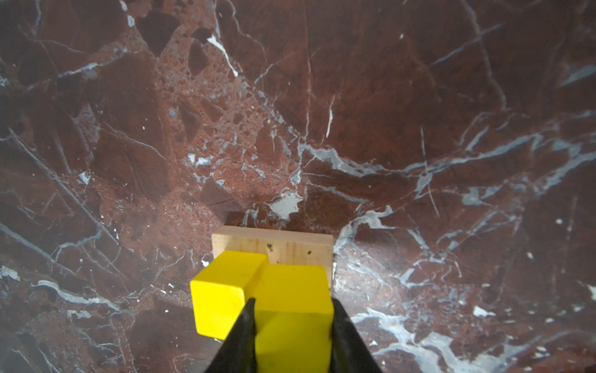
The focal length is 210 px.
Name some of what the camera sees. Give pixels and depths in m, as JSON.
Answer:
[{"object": "yellow cube", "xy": [292, 287], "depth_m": 0.091}]

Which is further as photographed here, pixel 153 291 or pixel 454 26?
pixel 153 291

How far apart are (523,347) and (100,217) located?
298mm

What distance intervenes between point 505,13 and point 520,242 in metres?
0.097

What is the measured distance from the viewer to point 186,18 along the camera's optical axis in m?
0.125

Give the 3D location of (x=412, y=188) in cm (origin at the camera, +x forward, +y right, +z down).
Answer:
(11.1, 6.4, 0.0)

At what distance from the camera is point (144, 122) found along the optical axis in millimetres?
148

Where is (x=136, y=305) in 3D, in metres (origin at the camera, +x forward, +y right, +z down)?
(0.188, -0.138, 0.098)

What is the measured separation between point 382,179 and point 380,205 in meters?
0.014

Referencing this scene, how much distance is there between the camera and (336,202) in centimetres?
12.3

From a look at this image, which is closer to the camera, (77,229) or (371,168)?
(371,168)

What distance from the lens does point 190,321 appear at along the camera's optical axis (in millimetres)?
174

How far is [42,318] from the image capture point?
9.30 inches

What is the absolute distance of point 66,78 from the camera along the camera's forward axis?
15.9cm

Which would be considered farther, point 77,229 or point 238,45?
point 77,229

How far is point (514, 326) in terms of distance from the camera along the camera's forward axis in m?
0.110

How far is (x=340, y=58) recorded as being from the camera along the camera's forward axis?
0.108m

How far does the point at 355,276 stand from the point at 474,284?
61 mm
